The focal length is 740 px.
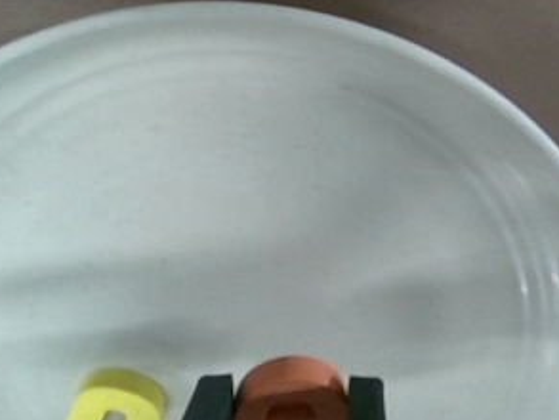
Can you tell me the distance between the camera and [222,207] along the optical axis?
0.606 feet

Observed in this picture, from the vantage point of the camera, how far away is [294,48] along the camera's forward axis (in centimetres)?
16.0

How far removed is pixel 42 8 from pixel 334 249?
9.0 cm

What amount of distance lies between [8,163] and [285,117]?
0.215 ft

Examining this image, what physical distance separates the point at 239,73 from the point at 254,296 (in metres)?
0.060

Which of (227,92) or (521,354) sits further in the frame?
(521,354)

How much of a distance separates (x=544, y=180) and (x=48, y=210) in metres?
0.118

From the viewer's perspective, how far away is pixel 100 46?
15.9 centimetres

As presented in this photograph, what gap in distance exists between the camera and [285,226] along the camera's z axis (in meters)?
0.187

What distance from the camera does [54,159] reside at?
179 mm

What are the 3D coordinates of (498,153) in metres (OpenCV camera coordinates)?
(0.050, -0.013, 0.165)

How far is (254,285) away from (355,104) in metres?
0.056

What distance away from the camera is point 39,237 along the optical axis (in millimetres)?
188

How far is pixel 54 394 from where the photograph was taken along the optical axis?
0.682 ft

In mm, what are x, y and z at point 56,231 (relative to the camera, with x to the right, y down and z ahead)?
(-55, 5, 188)

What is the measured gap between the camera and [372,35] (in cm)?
14.7

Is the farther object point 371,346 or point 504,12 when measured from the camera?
point 371,346

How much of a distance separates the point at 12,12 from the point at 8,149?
3.1cm

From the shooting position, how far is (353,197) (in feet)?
0.601

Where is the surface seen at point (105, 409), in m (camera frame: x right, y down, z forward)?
(-0.045, 0.052, 0.203)

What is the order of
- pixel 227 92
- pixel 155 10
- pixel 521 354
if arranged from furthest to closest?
pixel 521 354 > pixel 227 92 > pixel 155 10

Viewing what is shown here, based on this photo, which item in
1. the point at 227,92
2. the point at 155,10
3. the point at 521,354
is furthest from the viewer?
the point at 521,354
